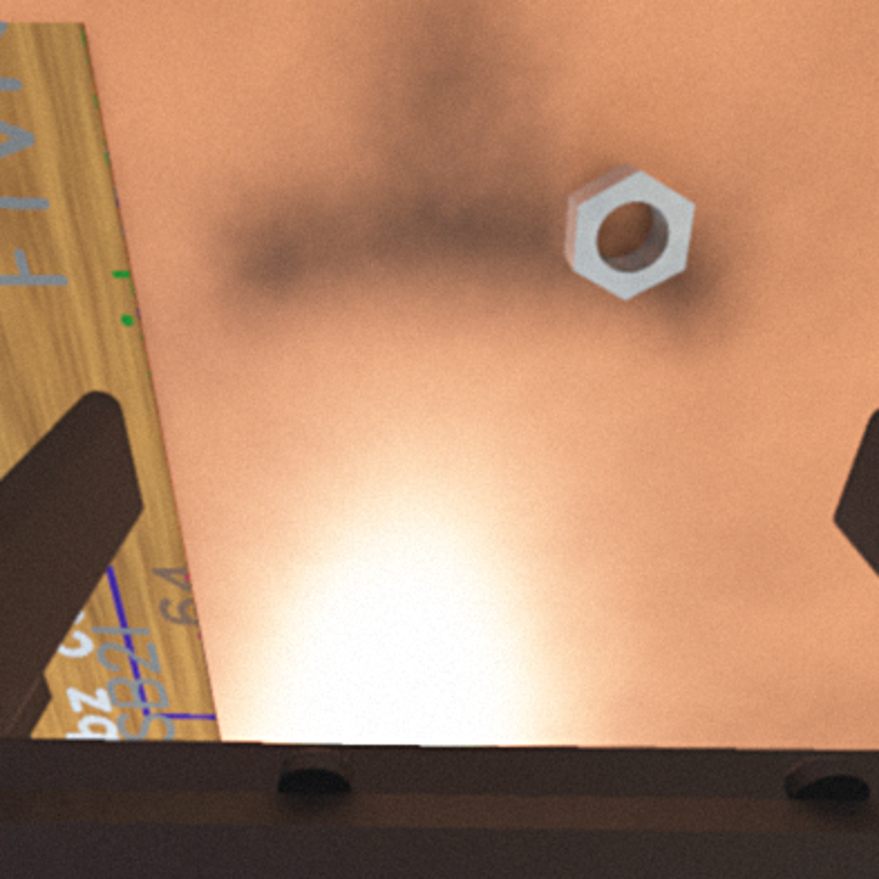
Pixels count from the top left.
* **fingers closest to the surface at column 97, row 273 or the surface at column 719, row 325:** The surface at column 719, row 325
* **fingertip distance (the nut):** 5 centimetres
